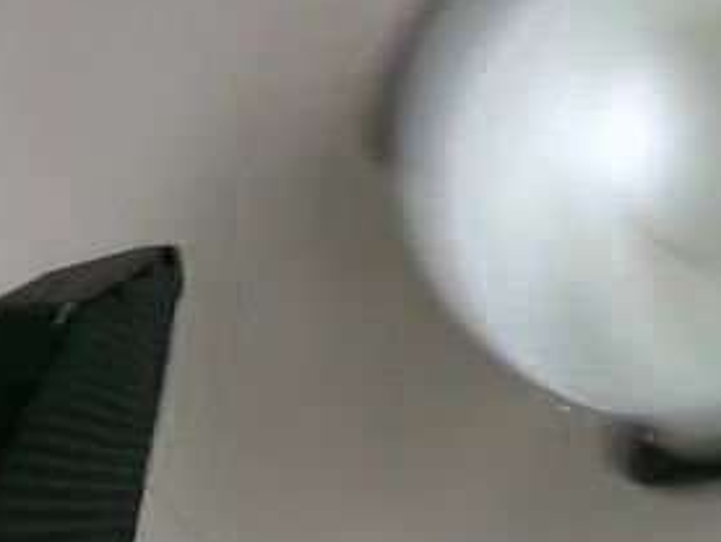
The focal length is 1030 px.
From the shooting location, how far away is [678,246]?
8.08 inches

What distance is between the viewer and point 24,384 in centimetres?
6.9

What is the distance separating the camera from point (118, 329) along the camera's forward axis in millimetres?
84

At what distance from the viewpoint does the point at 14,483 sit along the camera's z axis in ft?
0.214

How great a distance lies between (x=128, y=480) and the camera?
0.088 meters

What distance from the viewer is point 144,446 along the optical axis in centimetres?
9.3
